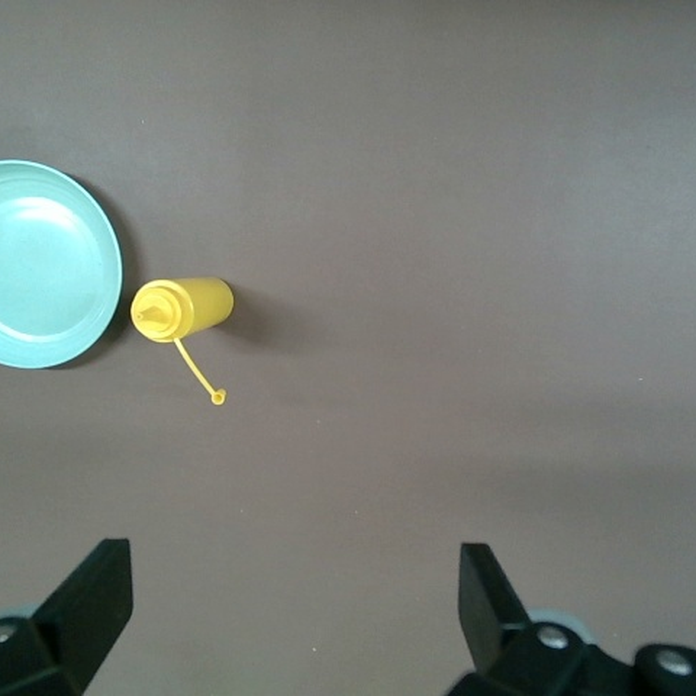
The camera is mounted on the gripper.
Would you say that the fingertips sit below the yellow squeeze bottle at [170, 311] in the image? Yes
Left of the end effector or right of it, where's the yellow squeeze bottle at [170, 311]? Left
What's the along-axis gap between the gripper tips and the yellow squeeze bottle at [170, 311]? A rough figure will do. 10 inches
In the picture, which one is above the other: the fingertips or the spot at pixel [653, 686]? The fingertips
